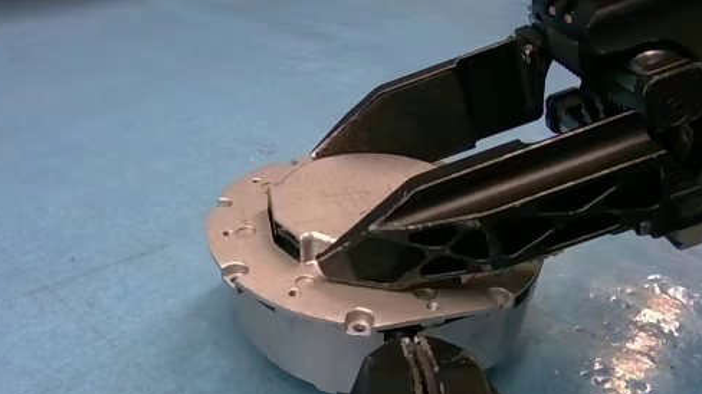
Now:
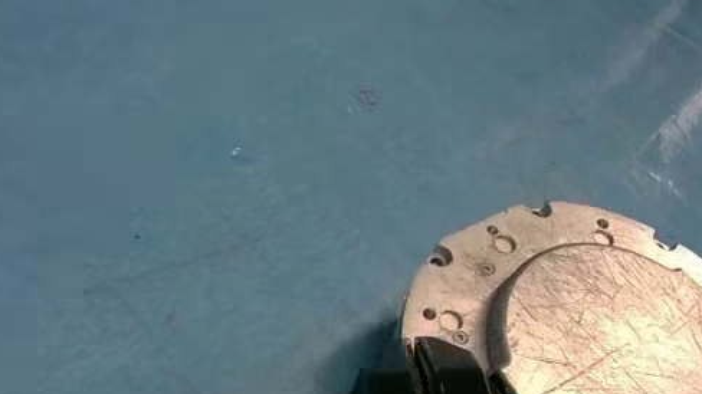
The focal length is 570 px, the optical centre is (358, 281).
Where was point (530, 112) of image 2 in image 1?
hidden
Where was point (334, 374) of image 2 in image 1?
[214, 314]
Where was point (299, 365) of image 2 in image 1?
[185, 312]
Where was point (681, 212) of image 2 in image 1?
hidden
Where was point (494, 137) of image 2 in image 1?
hidden
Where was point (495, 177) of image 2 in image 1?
hidden
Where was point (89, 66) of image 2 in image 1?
[57, 177]
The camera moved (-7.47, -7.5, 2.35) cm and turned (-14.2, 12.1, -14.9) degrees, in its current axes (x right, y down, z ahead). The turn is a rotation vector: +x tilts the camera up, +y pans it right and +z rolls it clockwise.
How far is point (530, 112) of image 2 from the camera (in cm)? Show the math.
Match in image 1: hidden, so can't triangulate
Depth by eye ≈ 25.2 cm
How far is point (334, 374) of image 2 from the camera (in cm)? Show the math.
Match in image 1: (214, 314)
Lens distortion: small
Without the rotation = (214, 314) rotated by (14.2, -12.1, 14.9) degrees = (87, 109)
Disparity in y = 109 - 374 = -265 px
Pixels from centre = 109 - 281 = -172 px
Depth = (focal length * move down - pixels from centre * move ahead) / disparity = (570 * (-7.5) - (-172) * 2.35) / (-265) = (-4275 - (-404.2)) / (-265) = -3870.8 / (-265) = 14.6 cm
